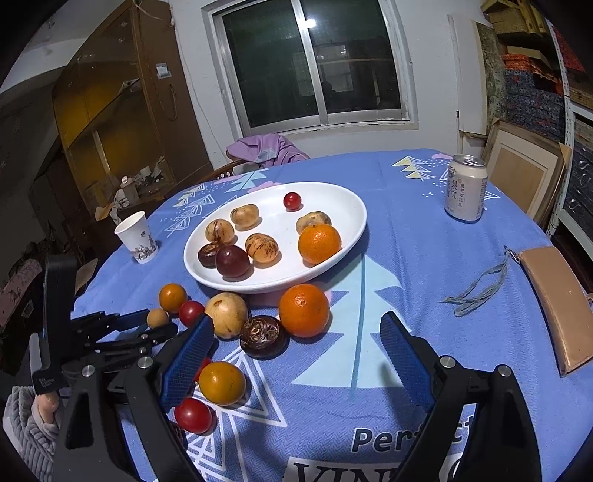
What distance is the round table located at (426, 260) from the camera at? Approx. 235 mm
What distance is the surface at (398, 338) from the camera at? Approx. 92 mm
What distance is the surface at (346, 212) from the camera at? Approx. 323 mm
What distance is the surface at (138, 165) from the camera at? Approx. 1400 mm
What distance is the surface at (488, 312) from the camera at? Approx. 157 mm
